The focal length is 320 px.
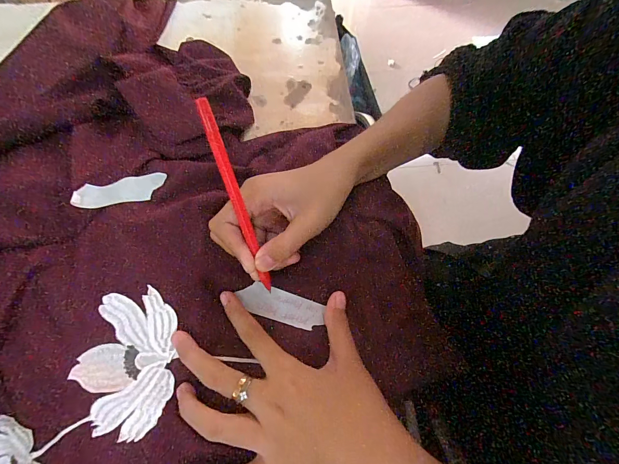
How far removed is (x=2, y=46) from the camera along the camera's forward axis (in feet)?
1.324

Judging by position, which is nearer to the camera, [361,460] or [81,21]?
[361,460]

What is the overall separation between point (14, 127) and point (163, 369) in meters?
0.269

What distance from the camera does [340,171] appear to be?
0.860 feet

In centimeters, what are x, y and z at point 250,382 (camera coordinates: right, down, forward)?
(-3.7, 9.5, 20.4)

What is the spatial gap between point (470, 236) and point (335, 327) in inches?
19.89

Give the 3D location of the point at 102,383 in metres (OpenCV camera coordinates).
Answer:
(-0.131, 0.096, 0.204)

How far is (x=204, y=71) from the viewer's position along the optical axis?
32.4 centimetres

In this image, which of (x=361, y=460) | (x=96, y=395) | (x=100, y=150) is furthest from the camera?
(x=100, y=150)

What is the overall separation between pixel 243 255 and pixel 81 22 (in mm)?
392

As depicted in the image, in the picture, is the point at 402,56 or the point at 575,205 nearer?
the point at 575,205

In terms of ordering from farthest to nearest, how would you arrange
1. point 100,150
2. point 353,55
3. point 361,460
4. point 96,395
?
point 353,55
point 100,150
point 96,395
point 361,460

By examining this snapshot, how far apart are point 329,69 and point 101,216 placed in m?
0.297

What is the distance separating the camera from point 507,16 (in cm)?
210.0

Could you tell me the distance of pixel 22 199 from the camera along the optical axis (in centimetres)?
25.5

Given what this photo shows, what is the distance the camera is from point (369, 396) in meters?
0.195

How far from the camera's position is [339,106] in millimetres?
365

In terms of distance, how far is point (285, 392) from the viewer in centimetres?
19.4

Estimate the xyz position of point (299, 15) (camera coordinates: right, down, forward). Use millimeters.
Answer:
(-13, -297, 442)

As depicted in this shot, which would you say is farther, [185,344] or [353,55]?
[353,55]

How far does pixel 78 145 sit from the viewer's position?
29.0 cm

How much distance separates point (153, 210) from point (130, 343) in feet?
0.339

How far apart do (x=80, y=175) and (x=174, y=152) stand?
0.255 feet
